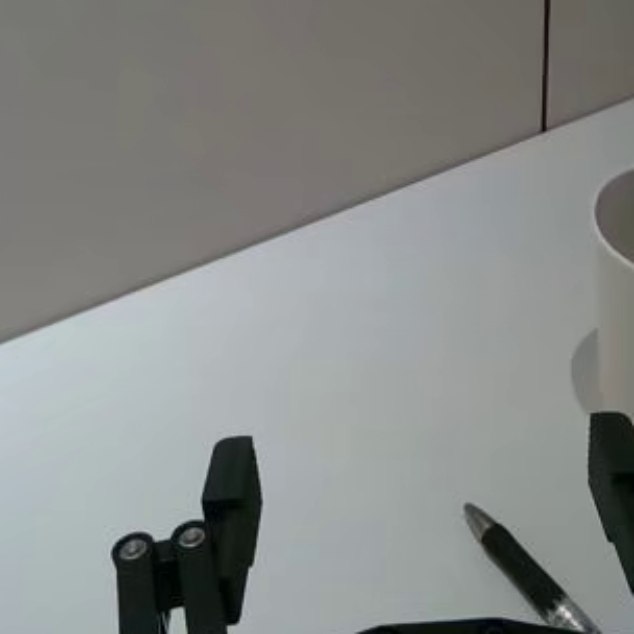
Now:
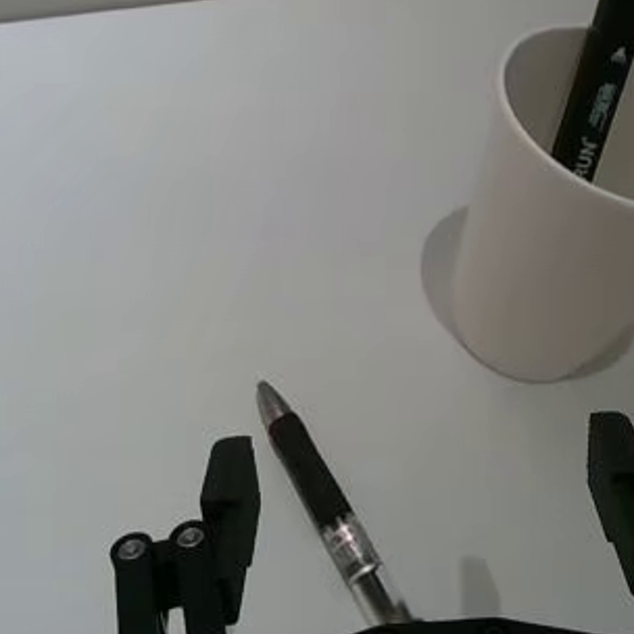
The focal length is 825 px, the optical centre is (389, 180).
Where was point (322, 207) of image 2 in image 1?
[478, 354]
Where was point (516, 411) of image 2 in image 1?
out of view
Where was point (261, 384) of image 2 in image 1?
[467, 506]
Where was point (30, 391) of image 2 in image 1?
[289, 544]
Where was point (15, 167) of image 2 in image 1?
[235, 374]
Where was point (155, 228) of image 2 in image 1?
[351, 399]
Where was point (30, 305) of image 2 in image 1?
[273, 478]
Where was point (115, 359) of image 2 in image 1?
[347, 508]
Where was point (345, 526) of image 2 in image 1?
[562, 606]
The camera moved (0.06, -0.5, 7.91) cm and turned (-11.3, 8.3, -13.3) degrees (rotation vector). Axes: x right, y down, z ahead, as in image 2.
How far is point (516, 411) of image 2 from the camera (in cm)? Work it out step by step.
Match in image 1: out of view, so can't triangulate
Estimated depth ≈ 29.6 cm
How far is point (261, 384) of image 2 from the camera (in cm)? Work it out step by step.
Match in image 1: (467, 506)
Lens distortion: small
With the camera's turn undone = (467, 506) rotated by (11.3, -8.3, 13.3) degrees = (292, 326)
Shift in y = 326 − 384 = -58 px
Pixels from centre = 326 − 180 = 146 px
Depth = (focal length × move down − pixels from centre × move ahead) / shift = (825 × (-0.5) − 146 × 7.91) / (-58) = (-412.5 − 1154.86) / (-58) = -1567.36 / (-58) = 27.0 cm
